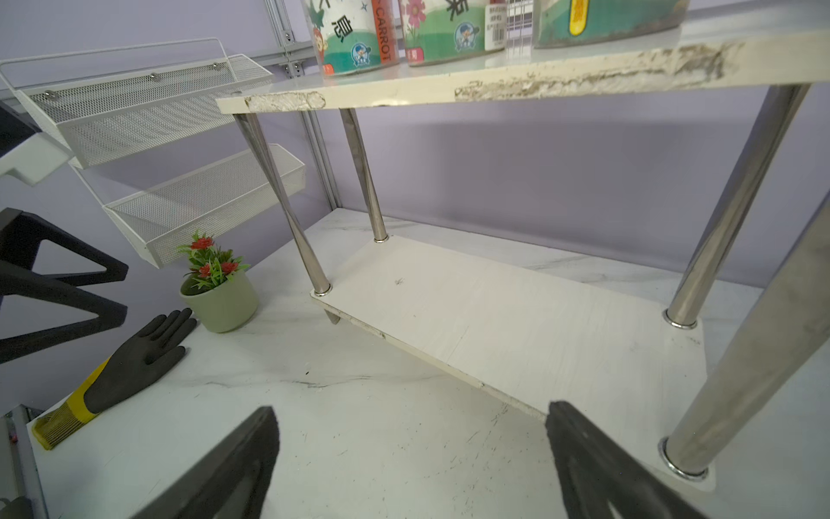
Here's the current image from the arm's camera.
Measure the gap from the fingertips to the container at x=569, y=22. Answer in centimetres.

My estimate: 20.5 centimetres.

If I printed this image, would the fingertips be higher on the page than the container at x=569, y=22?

No.

